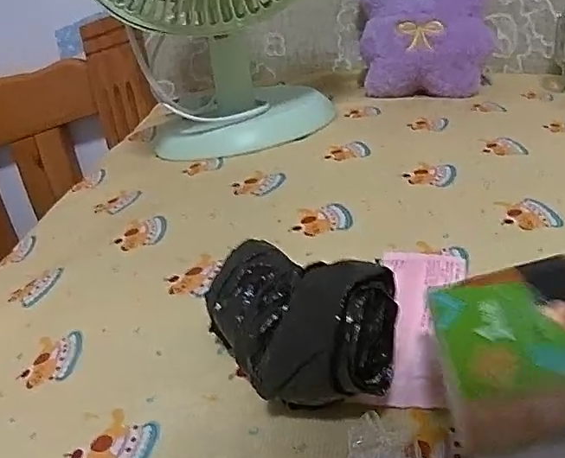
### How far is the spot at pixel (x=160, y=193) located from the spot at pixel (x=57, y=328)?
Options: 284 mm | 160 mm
160 mm

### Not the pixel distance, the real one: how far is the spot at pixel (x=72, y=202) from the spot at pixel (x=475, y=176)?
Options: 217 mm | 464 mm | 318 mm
318 mm

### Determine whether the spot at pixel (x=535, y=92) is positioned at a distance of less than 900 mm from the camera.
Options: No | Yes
Yes

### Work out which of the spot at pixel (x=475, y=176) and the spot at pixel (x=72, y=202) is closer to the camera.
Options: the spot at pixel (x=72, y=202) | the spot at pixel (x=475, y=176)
the spot at pixel (x=475, y=176)

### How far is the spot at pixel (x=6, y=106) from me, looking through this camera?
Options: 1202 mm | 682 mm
682 mm

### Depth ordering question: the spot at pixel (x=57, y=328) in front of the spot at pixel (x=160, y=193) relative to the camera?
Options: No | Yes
Yes

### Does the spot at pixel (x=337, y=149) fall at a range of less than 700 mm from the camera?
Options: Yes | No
Yes

